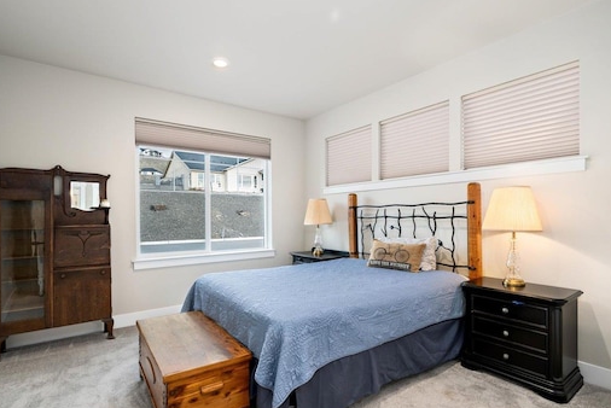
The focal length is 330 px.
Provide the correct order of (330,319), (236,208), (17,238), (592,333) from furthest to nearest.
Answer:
(236,208), (17,238), (592,333), (330,319)

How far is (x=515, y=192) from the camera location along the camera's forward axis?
8.22 feet

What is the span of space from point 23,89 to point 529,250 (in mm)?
4707

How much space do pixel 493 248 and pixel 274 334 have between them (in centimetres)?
219

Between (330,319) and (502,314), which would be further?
(502,314)

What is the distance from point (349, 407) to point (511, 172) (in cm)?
224

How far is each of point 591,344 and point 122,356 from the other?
365 cm

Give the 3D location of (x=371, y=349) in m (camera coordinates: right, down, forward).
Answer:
(0.42, 0.93, 2.11)

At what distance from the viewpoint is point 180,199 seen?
4.12 meters

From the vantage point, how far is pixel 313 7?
2.44 metres

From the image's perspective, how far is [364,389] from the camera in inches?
81.1

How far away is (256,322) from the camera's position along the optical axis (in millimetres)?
1906

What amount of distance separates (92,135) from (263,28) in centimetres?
216

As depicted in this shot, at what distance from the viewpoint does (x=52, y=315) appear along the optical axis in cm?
291

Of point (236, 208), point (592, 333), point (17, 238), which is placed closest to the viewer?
point (592, 333)

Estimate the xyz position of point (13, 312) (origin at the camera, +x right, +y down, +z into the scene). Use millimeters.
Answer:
(-2503, 930, 2789)

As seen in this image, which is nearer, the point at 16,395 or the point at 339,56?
the point at 16,395

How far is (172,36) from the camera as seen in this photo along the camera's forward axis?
277 cm

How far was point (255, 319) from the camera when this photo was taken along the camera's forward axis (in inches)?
75.6

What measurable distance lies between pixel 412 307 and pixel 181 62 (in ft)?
9.73

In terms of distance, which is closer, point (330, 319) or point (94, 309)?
point (330, 319)

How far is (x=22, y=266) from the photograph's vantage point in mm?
2858

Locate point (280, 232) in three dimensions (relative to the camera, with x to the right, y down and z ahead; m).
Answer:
(-0.36, 0.42, 4.82)
